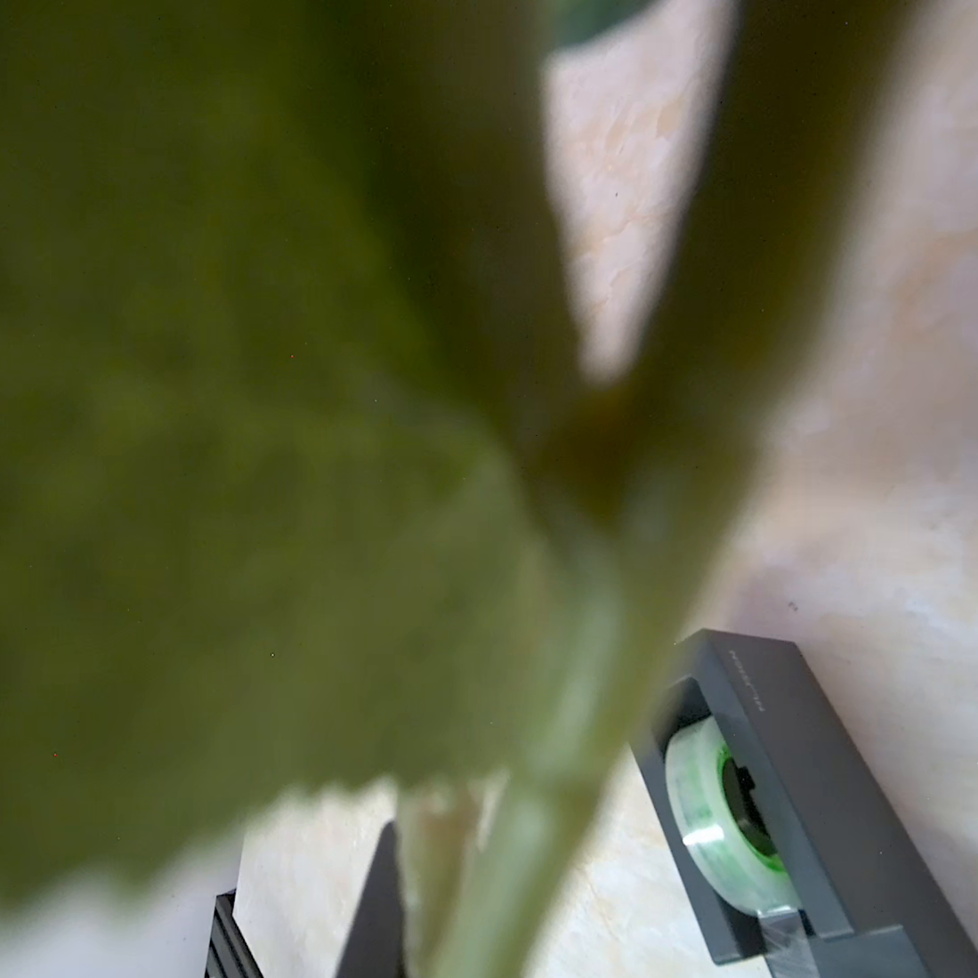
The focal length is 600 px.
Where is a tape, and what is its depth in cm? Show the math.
Position in the image: (731, 851)
Edge pixels: (683, 845), (746, 816)
Size in the image = sqrt((746 - 683)^2 + (845 - 816)^2) = 69 px
Real size: about 1.9 cm
Distance = focal length * real size / size in the image = 600 * 1.9 / 69 = 16.5 cm
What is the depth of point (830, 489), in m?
0.224
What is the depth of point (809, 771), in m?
0.179
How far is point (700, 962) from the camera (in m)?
0.230
